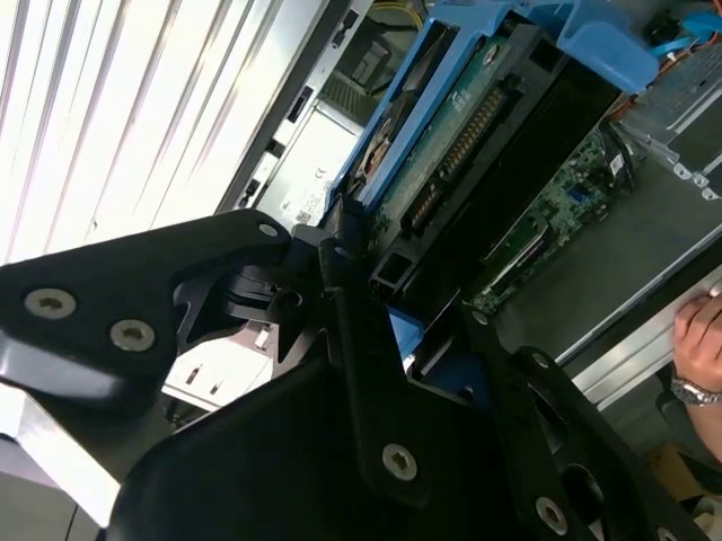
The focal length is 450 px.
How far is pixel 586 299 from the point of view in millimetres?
442

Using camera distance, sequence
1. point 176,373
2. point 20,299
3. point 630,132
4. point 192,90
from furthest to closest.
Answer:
point 176,373 → point 192,90 → point 630,132 → point 20,299

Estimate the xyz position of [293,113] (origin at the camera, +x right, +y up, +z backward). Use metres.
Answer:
(-0.045, 0.105, -0.304)

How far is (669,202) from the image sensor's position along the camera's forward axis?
416 millimetres

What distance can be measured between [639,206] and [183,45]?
48.4cm

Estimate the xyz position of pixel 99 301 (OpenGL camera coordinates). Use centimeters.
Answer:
(-4.2, -0.6, -7.2)

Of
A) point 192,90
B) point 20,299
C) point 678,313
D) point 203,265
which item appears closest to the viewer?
point 20,299

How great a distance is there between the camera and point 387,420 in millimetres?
73

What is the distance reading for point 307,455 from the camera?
6.8cm

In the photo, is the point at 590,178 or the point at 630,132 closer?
the point at 630,132

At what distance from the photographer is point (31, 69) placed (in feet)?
1.464

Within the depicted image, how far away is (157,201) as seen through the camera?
52.4cm

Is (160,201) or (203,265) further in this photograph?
(160,201)

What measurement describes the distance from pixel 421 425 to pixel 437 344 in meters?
0.054

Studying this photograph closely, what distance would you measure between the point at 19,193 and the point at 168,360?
0.591m

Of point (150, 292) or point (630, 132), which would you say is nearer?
point (150, 292)

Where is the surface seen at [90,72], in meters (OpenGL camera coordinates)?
(-0.272, 0.197, -0.448)

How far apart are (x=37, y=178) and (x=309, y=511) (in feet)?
1.949

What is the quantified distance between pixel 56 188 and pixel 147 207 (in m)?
0.104

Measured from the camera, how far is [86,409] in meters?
0.066

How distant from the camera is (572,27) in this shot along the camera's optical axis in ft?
0.300

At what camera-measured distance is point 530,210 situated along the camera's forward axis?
18.87 inches

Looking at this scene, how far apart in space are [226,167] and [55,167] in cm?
19.6
